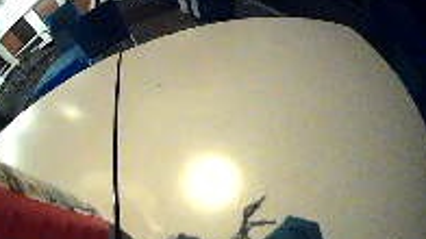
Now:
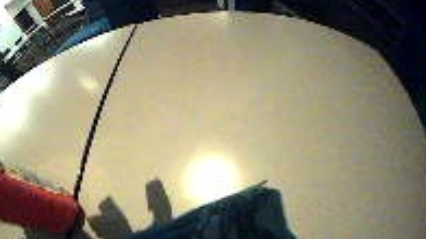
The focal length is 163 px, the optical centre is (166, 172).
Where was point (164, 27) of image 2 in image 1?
[148, 50]
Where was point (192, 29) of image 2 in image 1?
[177, 47]
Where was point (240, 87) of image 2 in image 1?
[241, 101]
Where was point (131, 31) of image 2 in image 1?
[117, 62]
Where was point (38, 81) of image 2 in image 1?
[31, 125]
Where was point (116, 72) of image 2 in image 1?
[118, 103]
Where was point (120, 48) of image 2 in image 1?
[114, 81]
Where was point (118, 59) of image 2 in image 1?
[115, 92]
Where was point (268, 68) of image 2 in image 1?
[259, 74]
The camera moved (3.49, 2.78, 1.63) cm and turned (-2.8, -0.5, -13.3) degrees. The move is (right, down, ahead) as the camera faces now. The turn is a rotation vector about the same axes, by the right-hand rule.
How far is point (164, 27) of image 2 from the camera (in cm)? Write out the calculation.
Match in image 1: (148, 50)
Lens distortion: too large to triangulate
Depth ≈ 32.1 cm
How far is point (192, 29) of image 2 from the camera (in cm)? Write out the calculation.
Match in image 1: (177, 47)
Lens distortion: too large to triangulate
Depth ≈ 29.3 cm
